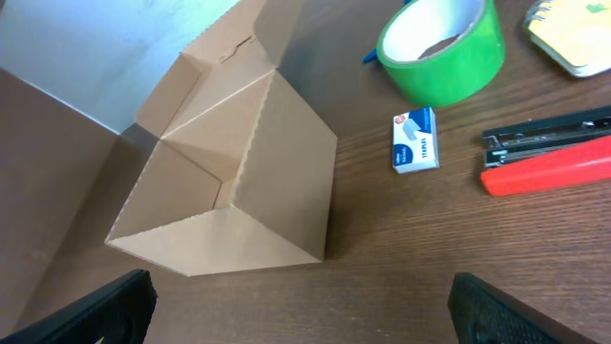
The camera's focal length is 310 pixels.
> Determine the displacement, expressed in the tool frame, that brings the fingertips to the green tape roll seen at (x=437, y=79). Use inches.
4.1 inches to the right; 1.4 inches up; 6.9 inches forward
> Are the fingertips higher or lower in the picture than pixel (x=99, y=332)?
higher
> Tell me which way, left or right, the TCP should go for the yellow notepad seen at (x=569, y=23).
right
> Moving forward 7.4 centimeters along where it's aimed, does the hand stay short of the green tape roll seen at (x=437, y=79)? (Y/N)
Y
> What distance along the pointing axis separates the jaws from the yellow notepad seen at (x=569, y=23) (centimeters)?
16.0 centimeters
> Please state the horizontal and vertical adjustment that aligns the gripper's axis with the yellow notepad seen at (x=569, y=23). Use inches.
7.1 inches to the right; 3.0 inches up
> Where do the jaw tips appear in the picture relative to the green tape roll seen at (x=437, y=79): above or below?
below
